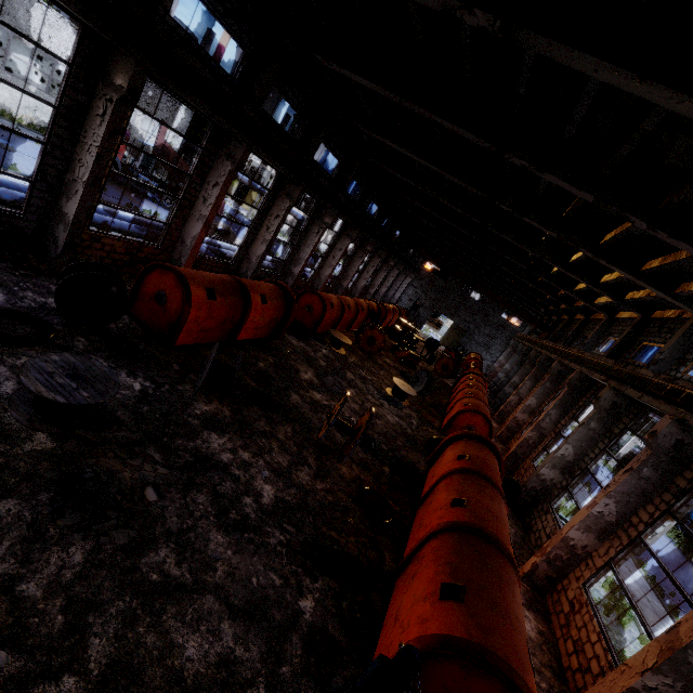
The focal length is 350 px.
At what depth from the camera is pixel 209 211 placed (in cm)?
1372

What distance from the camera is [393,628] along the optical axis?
6051mm

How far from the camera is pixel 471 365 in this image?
34.6 m

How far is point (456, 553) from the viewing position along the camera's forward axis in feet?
22.0

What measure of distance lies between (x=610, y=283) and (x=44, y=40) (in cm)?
3938

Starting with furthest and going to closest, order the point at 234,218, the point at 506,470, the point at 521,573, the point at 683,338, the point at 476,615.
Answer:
1. the point at 234,218
2. the point at 506,470
3. the point at 683,338
4. the point at 521,573
5. the point at 476,615

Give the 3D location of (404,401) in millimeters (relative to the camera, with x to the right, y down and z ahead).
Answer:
(3195, 3016, 19109)

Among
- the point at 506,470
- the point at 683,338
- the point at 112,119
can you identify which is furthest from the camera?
the point at 506,470

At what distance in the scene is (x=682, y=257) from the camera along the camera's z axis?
10227 mm

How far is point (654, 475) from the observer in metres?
9.37

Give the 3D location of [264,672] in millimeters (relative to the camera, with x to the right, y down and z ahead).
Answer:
(-1185, 4733, 5023)

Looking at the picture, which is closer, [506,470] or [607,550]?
[607,550]

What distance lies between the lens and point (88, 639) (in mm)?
4312

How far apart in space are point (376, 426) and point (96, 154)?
501 inches

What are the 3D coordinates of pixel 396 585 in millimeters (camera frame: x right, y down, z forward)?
(1088, 5160, 7488)

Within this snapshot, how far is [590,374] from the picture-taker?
1593cm

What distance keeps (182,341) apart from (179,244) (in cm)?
555

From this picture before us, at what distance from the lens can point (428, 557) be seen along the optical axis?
7008 millimetres

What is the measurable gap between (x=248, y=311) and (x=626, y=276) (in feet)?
47.3

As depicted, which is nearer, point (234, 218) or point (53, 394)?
point (53, 394)

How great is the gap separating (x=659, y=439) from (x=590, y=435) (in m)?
4.73

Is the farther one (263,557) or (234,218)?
(234,218)

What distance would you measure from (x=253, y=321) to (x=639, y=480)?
525 inches
